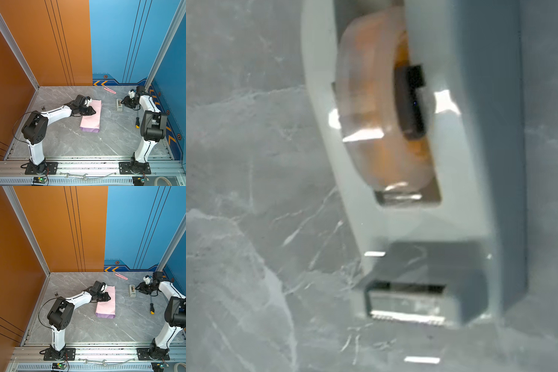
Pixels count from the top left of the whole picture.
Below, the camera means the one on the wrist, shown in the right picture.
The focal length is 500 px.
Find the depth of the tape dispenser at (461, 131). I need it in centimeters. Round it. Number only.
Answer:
14
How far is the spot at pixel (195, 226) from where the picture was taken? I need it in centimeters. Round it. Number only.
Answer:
26
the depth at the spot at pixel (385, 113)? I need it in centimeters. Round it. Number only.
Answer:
13
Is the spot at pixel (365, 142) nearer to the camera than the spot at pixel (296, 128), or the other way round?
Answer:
spot at pixel (365, 142)
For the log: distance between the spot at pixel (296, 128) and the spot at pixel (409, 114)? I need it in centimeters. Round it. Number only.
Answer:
9
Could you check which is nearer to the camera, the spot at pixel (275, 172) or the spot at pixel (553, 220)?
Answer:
spot at pixel (553, 220)
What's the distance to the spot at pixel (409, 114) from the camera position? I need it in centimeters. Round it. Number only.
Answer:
14
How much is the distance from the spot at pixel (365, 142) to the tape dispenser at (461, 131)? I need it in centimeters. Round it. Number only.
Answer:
3
